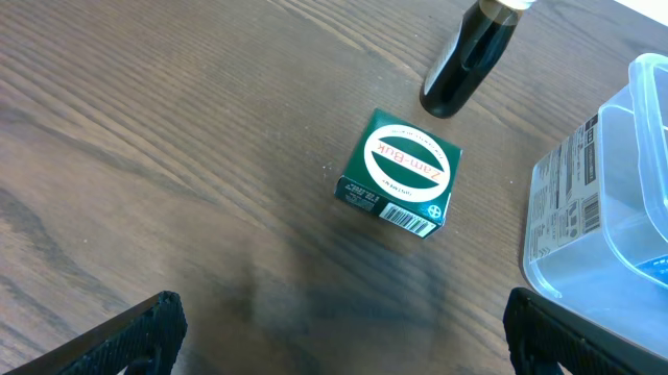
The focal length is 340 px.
To center the small bottle seen at (474, 50) on the gripper's axis, what sideways and vertical motion is required? In millimeters, please. Answer in JSON. Positive means right and down. -> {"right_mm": 89, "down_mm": -57}
how far ahead of the gripper tips is the green square box seen at (398, 178) along its axis
In millimeters, please. Answer in JSON. -> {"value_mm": 112}
To get my fingers lined up with the green square box seen at (398, 178), which way and how far do I move sideways? In millimeters, please. Answer in JSON. Positive means right. -> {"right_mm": 37}
What lateral correction lines the TCP up with the container seen at (595, 258)? In millimeters, please. Answer in JSON. Use signs: + is right. -> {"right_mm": 126}
What's the approach distance from the fingertips to the small bottle seen at (474, 50)? In millimeters, please. Answer in JSON. -> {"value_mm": 163}
